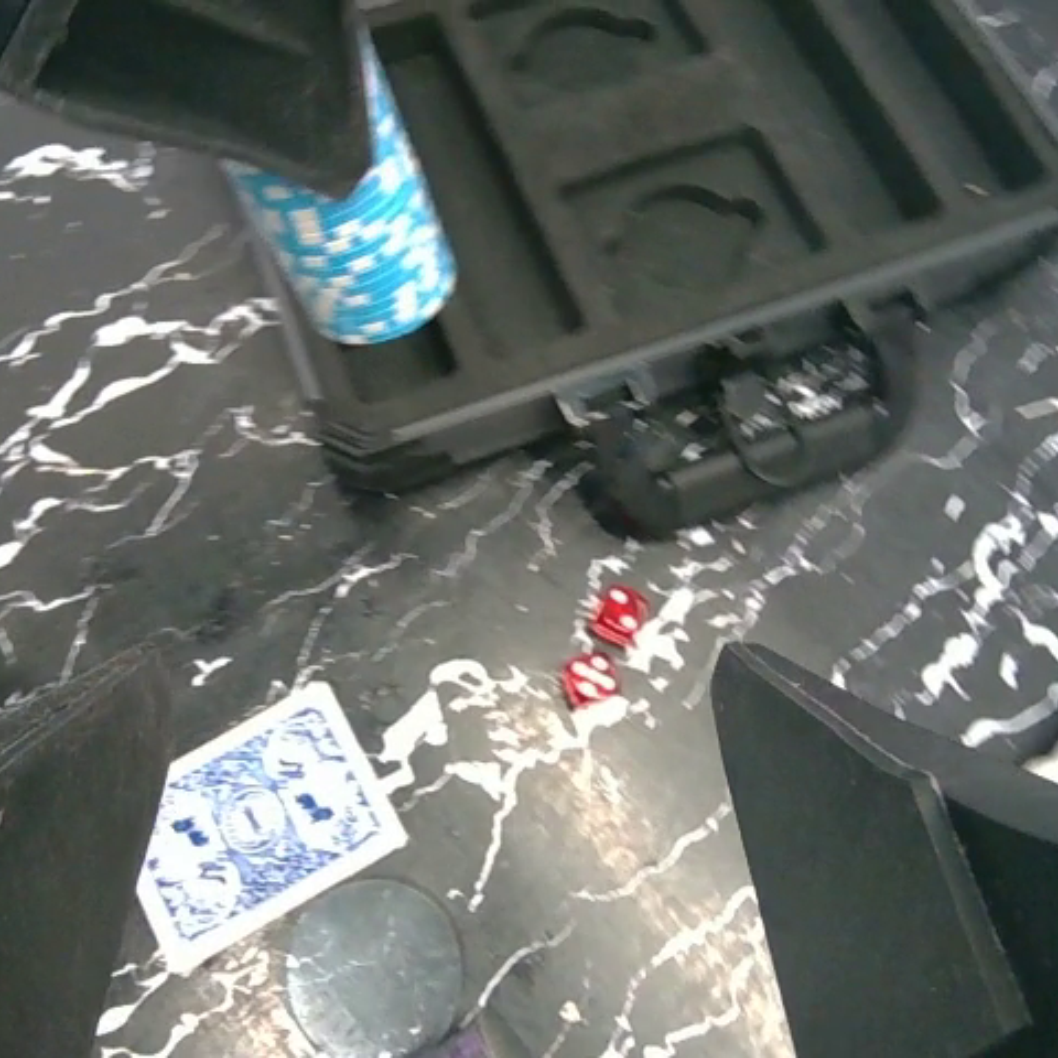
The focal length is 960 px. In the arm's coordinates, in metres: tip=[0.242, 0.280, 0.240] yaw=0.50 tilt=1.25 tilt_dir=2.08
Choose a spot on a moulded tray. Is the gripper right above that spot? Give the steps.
Moulded tray: at (719, 166)
Going straight down, the gripper lands at: (454, 810)
Offset right in the picture ~ 0.113 m
Offset up in the picture ~ 0.254 m
Picture right, in the arm's axes = (cos(yaw), sin(yaw)) = (cos(0.50), sin(0.50)) = (0.878, 0.479)
Picture up, in the arm's axes = (-sin(yaw), cos(yaw)) = (-0.479, 0.878)
Move = offset right * picture right + offset up * picture up = 0.113 * (0.878, 0.479) + 0.254 * (-0.479, 0.878) = (-0.022, 0.277) m
Goal = tip + move = (0.242, 0.280) + (-0.022, 0.277) = (0.220, 0.557) m
Length of the move = sqrt((-0.022)**2 + 0.277**2) = 0.278 m
Lined up (within 0.02 m)? 0.278 >= 0.02, so no
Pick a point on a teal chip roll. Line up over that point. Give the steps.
Teal chip roll: at (362, 247)
Going straight down, the gripper lands at: (454, 810)
Offset right in the picture ~ -0.019 m
Offset up in the picture ~ 0.105 m
Picture right, in the arm's axes = (cos(yaw), sin(yaw)) = (cos(0.50), sin(0.50)) = (0.878, 0.479)
Picture up, in the arm's axes = (-sin(yaw), cos(yaw)) = (-0.479, 0.878)
Move = offset right * picture right + offset up * picture up = -0.019 * (0.878, 0.479) + 0.105 * (-0.479, 0.878) = (-0.067, 0.083) m
Goal = tip + move = (0.242, 0.280) + (-0.067, 0.083) = (0.175, 0.363) m
Length of the move = sqrt((-0.067)**2 + 0.083**2) = 0.107 m
Already lined up (within 0.02 m)? 0.107 >= 0.02, so no
